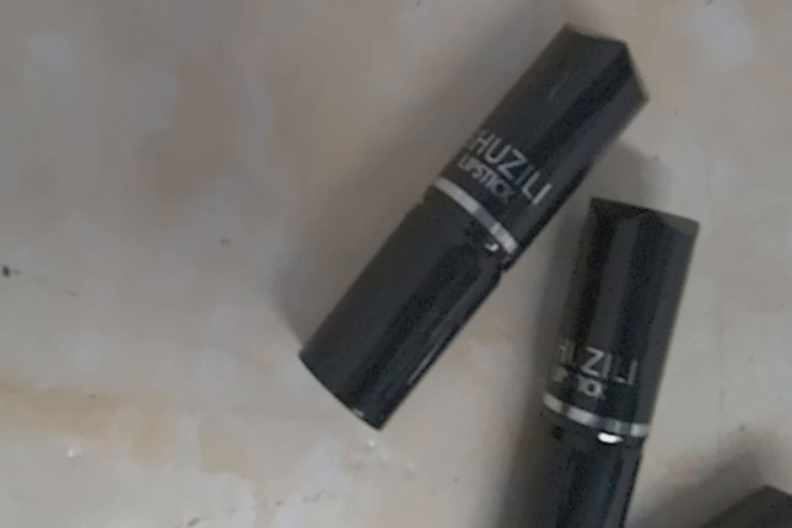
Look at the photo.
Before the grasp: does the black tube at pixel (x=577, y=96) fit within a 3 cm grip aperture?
yes
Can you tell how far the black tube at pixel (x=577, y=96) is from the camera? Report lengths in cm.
Depth: 14.3 cm.
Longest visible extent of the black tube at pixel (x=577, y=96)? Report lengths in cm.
Maybe 7.5 cm.
